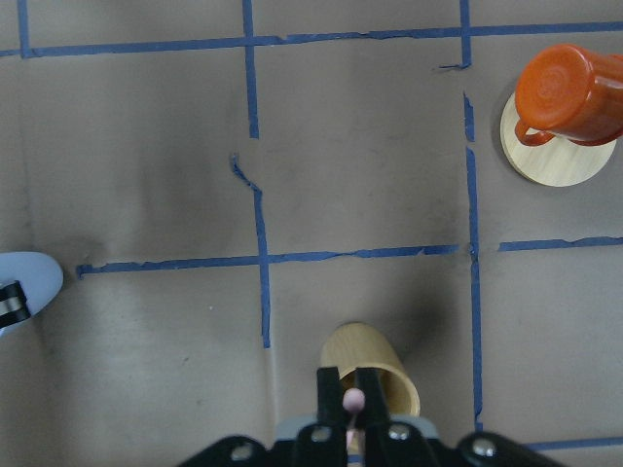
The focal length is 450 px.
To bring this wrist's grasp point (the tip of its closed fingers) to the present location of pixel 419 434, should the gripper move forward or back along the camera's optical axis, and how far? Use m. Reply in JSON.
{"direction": "back", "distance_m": 0.047}

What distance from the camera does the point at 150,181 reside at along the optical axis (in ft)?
1.621

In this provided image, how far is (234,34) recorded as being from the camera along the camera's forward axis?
48.5cm

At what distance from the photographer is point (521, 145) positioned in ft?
1.599

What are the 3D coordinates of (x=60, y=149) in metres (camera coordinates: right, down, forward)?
(-0.280, -0.089, 0.490)

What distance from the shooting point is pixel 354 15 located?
48.6cm

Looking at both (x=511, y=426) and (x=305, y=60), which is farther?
(x=511, y=426)

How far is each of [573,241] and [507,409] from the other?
0.207 metres

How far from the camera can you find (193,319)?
1.659 ft

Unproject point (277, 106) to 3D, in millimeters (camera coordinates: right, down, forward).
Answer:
(-43, -135, 491)

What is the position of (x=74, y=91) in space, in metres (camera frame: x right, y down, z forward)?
(-0.263, -0.150, 0.486)

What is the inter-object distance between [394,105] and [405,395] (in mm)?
299

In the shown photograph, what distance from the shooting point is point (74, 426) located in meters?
0.512

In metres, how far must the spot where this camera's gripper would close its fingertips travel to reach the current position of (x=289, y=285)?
0.348

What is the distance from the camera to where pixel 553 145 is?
489mm

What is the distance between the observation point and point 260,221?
49.9 cm

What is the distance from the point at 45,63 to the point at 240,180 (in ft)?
0.802

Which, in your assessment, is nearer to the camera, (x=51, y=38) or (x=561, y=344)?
(x=51, y=38)

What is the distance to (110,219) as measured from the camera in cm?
49.6

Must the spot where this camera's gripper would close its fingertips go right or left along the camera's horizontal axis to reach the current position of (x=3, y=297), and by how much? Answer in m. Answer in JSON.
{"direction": "left", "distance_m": 0.251}

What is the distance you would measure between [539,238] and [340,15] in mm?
332

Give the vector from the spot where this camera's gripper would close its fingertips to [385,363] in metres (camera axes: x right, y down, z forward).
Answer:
(0.049, 0.057, 0.235)

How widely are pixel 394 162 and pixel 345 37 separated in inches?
5.75

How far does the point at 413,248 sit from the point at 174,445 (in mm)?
354
